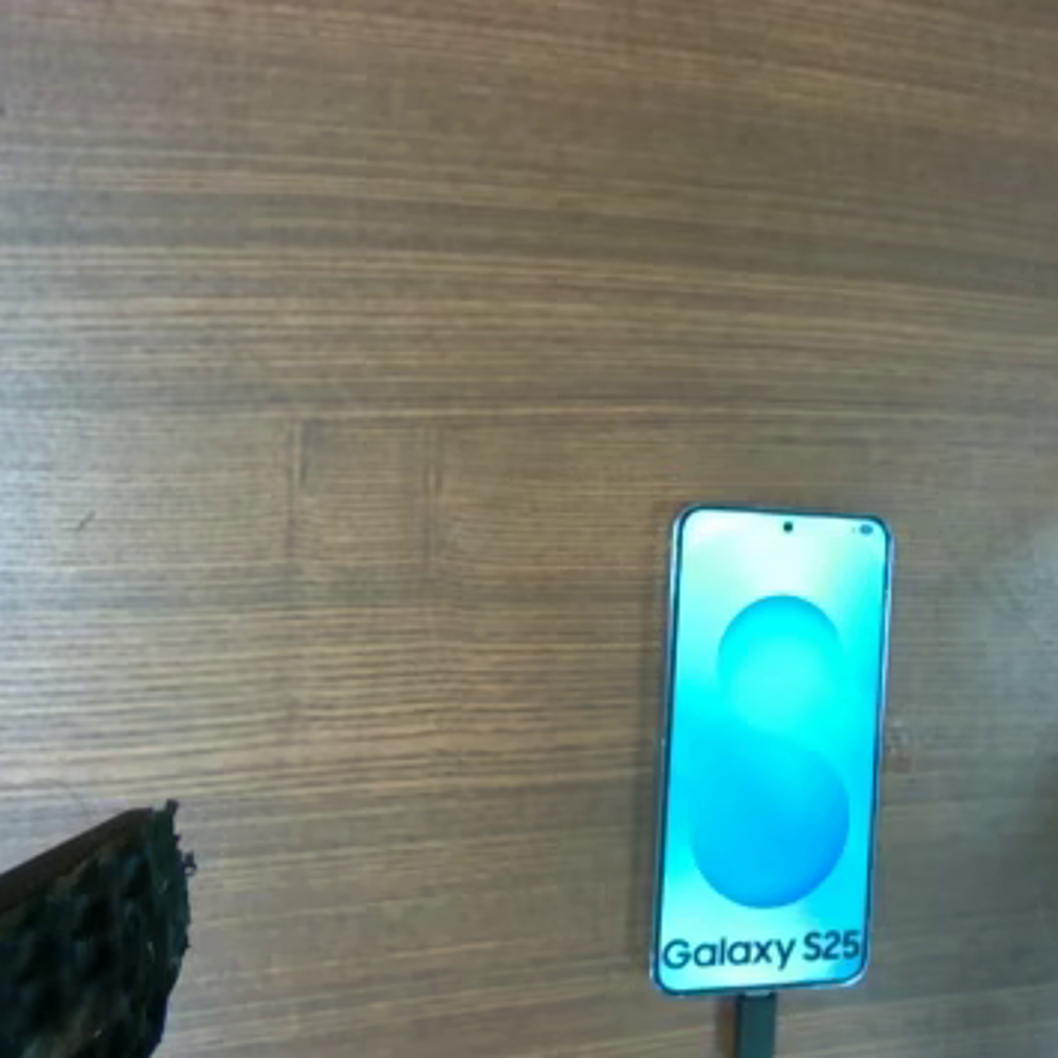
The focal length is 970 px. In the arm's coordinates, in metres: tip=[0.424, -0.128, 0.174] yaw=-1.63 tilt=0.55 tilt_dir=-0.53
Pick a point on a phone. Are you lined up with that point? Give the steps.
Phone: pixel (782, 570)
Where the gripper would land: (473, 660)
Offset right in the picture ~ 0.092 m
Offset up in the picture ~ 0.026 m
Picture right, in the arm's axes = (cos(yaw), sin(yaw)) = (cos(-1.63), sin(-1.63)) = (-0.059, -0.998)
Picture up, in the arm's axes = (-sin(yaw), cos(yaw)) = (0.998, -0.059)
Move = offset right * picture right + offset up * picture up = 0.092 * (-0.059, -0.998) + 0.026 * (0.998, -0.059) = (0.021, -0.093) m
New position = tip + move = (0.424, -0.128) + (0.021, -0.093) = (0.445, -0.221) m
Length of the move = sqrt(0.021**2 + (-0.093)**2) = 0.095 m
Lined up (within 0.02 m)? 0.095 >= 0.02, so no
